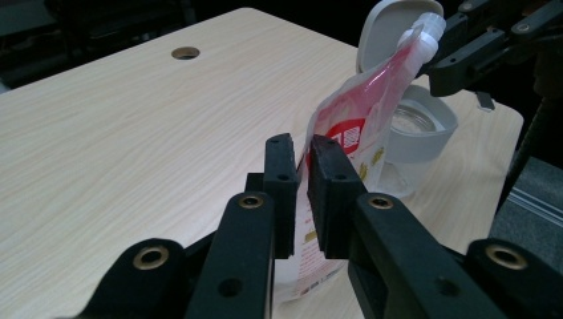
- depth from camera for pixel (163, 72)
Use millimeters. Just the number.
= 464
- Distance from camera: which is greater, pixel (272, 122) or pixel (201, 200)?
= pixel (272, 122)
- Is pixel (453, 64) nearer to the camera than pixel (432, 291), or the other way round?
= pixel (432, 291)
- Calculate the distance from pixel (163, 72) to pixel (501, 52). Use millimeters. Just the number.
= 444
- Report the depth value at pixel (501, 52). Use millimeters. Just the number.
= 157
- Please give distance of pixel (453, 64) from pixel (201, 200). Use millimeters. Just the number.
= 250
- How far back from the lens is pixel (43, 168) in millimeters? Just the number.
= 318
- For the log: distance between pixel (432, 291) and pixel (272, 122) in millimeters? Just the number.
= 359
